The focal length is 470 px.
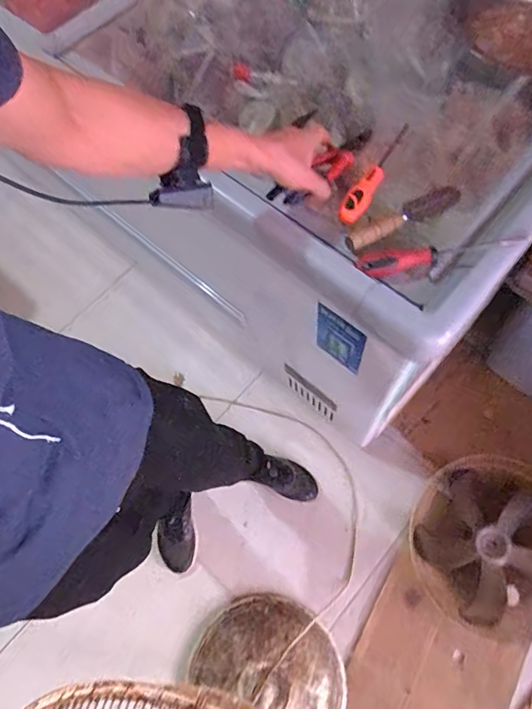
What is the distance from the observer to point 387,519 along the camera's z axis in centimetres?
122.9

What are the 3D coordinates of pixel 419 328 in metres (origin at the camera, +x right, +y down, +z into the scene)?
(0.195, -0.033, 0.586)

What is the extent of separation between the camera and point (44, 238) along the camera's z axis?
1576 millimetres

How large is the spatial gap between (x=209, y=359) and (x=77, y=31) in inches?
36.82

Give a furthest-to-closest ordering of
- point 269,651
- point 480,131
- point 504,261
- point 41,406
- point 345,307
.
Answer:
point 269,651, point 480,131, point 345,307, point 504,261, point 41,406

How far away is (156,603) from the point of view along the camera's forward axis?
1.17m

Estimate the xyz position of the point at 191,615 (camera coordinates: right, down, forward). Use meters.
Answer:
(-0.181, 0.643, 1.170)

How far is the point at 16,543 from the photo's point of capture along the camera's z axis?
0.45m

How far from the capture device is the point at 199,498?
1.30 metres

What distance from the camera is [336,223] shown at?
678 millimetres

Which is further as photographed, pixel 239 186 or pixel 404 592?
pixel 404 592

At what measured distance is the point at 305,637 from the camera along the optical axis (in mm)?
1124

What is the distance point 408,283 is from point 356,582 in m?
0.89

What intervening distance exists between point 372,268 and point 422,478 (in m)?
0.81

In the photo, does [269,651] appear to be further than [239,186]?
Yes

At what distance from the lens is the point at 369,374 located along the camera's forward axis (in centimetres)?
98.5

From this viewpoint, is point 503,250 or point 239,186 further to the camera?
point 239,186

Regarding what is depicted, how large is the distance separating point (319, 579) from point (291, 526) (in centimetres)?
14.8

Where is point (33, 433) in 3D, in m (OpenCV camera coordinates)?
(-0.208, 0.071, 0.434)

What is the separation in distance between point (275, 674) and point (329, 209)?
3.426 ft

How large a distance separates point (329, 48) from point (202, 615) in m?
1.40

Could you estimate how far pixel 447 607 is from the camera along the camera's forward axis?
112.2 centimetres

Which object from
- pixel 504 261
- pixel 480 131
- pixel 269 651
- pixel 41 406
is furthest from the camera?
pixel 269 651
